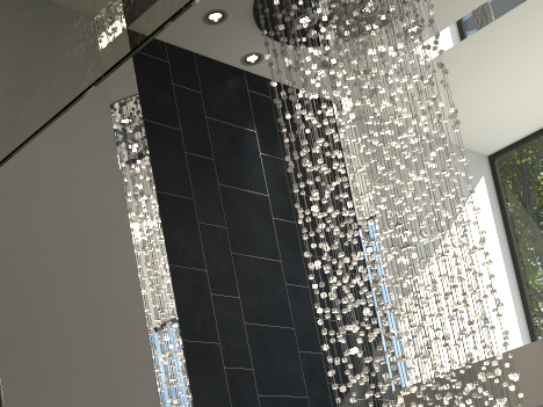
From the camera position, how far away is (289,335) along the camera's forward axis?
25.5 ft

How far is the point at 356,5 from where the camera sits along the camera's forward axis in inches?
291

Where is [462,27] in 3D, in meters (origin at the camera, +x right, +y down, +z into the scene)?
(1.54, -1.37, 8.80)

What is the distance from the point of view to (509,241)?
10.9 meters

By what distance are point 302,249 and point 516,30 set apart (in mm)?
2608

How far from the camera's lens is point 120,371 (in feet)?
21.0

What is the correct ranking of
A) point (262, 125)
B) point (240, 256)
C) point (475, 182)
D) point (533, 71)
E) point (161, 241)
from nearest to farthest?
point (161, 241) < point (240, 256) < point (262, 125) < point (533, 71) < point (475, 182)

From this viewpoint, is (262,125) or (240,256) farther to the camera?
(262,125)

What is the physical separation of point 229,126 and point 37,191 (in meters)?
2.12

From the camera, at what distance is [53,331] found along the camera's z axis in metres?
6.16

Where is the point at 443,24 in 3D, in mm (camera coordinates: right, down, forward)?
(1378, -1378, 8707)

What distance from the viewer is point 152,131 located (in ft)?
24.9

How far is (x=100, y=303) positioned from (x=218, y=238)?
4.49ft

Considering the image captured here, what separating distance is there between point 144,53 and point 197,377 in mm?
2499

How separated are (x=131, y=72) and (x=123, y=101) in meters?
0.29

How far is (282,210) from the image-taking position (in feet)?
27.3

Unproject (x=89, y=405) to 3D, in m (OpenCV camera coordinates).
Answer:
(-1.13, 1.23, 6.11)

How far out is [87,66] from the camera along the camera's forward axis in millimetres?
1182

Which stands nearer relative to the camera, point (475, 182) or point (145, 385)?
point (145, 385)

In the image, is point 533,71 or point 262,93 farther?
point 533,71

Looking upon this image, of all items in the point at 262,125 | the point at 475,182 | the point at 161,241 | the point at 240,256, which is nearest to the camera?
the point at 161,241

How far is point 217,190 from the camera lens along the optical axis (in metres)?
7.84

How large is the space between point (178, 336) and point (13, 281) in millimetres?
1303
